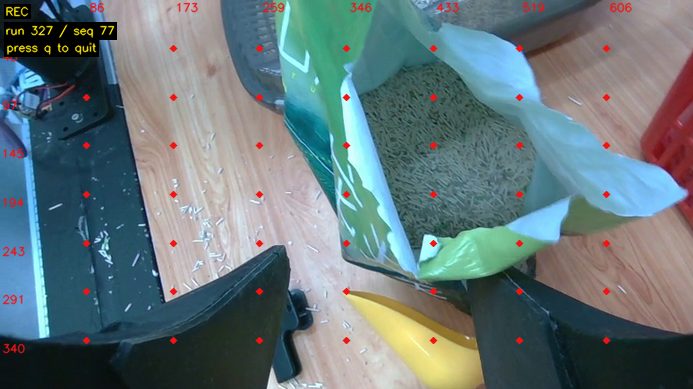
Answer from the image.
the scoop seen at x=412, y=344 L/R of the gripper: Right
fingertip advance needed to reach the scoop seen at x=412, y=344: 15 millimetres
